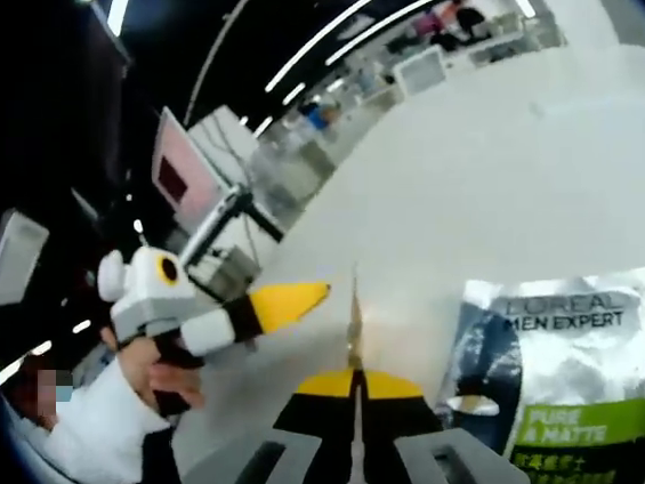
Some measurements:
Say the depth of the surface at (241, 113). Tell me briefly.
Roughly 389.1cm.
Given 16cm, is the surface at (533, 300) nearer the camera than that?
Yes
Give the depth of the surface at (384, 402) relative to the camera. Tell me briefly.
Maybe 6.9cm.
